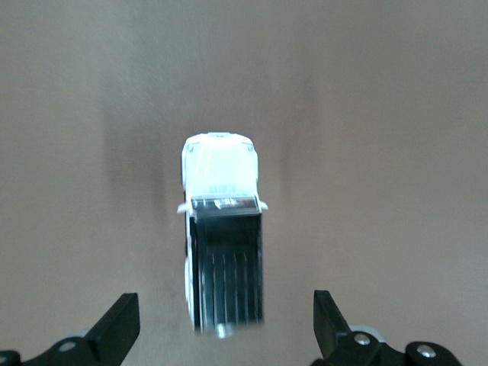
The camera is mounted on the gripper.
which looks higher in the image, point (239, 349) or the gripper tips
The gripper tips.

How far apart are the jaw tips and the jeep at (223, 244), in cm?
3.7 cm.

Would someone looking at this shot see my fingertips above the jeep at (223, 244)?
No.

